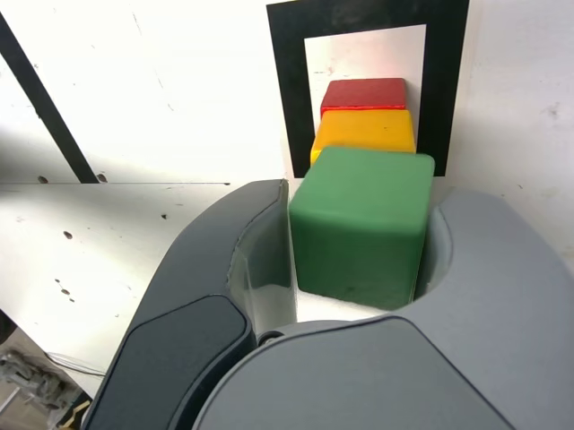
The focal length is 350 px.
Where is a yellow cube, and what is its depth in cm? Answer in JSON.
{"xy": [383, 130], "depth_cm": 14.6}
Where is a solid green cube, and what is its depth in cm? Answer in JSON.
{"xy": [360, 206], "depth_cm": 10.0}
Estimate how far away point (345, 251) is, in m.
0.10
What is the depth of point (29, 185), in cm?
31.6
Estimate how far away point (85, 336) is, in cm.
49.6
